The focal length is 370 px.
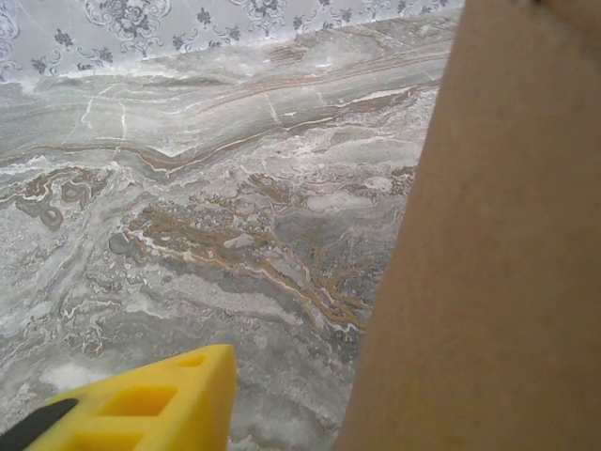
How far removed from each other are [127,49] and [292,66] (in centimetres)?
14.8

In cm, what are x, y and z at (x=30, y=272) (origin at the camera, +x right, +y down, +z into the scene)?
(-14.4, 2.5, 19.1)

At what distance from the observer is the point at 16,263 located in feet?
0.637

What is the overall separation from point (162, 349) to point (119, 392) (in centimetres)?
11.0

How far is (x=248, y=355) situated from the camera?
6.66 inches

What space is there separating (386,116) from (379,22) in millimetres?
146

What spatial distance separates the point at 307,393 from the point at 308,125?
0.584ft

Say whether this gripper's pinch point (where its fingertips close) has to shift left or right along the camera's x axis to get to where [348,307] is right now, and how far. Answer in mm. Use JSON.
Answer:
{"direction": "right", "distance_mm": 20}

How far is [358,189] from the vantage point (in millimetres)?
229

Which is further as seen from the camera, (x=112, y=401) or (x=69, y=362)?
(x=69, y=362)

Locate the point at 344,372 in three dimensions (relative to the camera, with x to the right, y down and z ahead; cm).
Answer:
(1.8, 6.6, 16.5)

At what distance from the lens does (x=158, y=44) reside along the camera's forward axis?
328 millimetres

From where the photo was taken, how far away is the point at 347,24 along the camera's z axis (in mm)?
367

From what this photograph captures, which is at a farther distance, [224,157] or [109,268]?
[224,157]

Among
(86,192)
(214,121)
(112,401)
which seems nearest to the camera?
(112,401)

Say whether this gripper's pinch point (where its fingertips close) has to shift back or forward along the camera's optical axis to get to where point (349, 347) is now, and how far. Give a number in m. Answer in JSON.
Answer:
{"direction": "forward", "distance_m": 0.079}

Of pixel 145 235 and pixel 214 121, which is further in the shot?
pixel 214 121

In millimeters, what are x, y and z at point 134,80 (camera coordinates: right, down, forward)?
(-136, -116, 292)

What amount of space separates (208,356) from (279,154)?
18.1 cm

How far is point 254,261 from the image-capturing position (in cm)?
19.8

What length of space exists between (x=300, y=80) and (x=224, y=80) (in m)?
0.060

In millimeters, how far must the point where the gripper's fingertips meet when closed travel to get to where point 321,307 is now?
91

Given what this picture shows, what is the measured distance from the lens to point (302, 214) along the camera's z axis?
0.712 feet

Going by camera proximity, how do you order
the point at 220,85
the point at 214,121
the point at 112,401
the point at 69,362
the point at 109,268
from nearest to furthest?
the point at 112,401 → the point at 69,362 → the point at 109,268 → the point at 214,121 → the point at 220,85

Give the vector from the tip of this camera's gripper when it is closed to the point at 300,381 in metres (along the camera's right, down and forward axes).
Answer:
(-0.004, 0.034, 0.070)

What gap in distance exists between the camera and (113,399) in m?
0.065

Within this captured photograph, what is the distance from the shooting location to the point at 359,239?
208 millimetres
